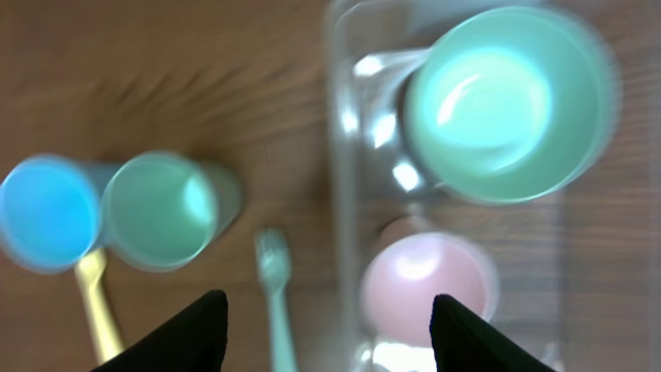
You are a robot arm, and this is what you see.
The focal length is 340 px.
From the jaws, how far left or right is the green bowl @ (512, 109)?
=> right by 5.4 inches
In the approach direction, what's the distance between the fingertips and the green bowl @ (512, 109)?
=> 7.1 inches
